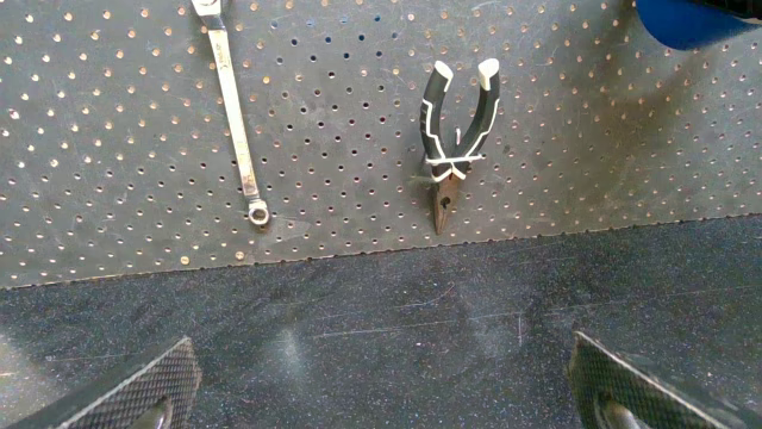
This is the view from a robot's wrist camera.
Lining up the fingers on the wrench at (x=232, y=107) means moving them 12.6 cm to the left and 1.4 cm up.
Looking through the camera, the wrench at (x=232, y=107) is about 30.4 cm away.
